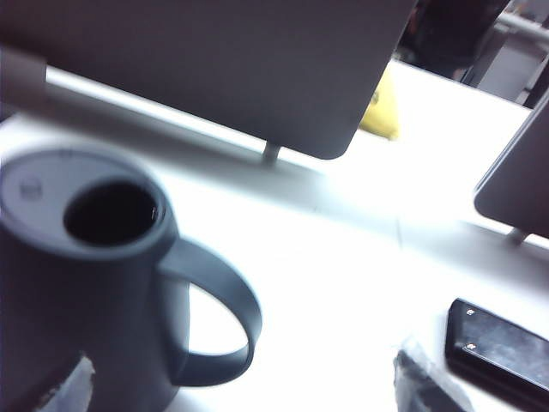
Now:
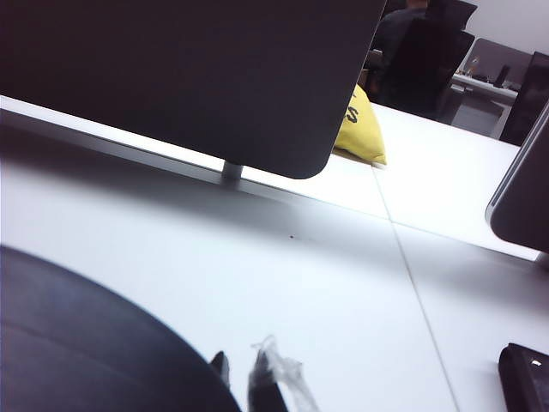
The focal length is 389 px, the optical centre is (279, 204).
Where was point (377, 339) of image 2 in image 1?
[366, 288]
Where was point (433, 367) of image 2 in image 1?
[401, 309]
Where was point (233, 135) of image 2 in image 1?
[273, 126]
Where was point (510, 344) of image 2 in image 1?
[456, 299]
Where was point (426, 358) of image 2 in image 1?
[398, 303]
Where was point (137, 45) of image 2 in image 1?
[203, 57]
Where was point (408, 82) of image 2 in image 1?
[448, 23]
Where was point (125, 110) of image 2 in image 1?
[191, 104]
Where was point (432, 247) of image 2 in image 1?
[423, 220]
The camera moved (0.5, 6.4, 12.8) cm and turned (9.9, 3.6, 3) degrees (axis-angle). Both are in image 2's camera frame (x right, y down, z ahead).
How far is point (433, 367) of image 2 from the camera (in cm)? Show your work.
In image 1: (401, 309)
Lens distortion: small
With the camera's turn undone = (401, 309) rotated by (-9.9, -3.6, -3) degrees = (389, 376)
Shift in x = 389 - 433 = -44 px
Pixels from centre = 389 - 279 = 110 px
Depth = (focal length * move right - pixels from centre * move ahead) / shift = (389 * 0.5 - 110 * 12.8) / (-44) = (194.5 - 1408) / (-44) = -1213.5 / (-44) = 27.6 cm
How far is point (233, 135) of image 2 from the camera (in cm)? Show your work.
In image 1: (273, 126)
Lens distortion: small
With the camera's turn undone = (273, 126) rotated by (-9.9, -3.6, -3) degrees = (247, 195)
Shift in y = 195 - 135 = 60 px
Pixels from centre = 195 - 204 = -9 px
Depth = (focal length * move down - pixels from centre * move ahead) / shift = (389 * 6.4 - (-9) * 12.8) / 60 = (2489.6 - (-115.2)) / 60 = 2604.8 / 60 = 43.4 cm
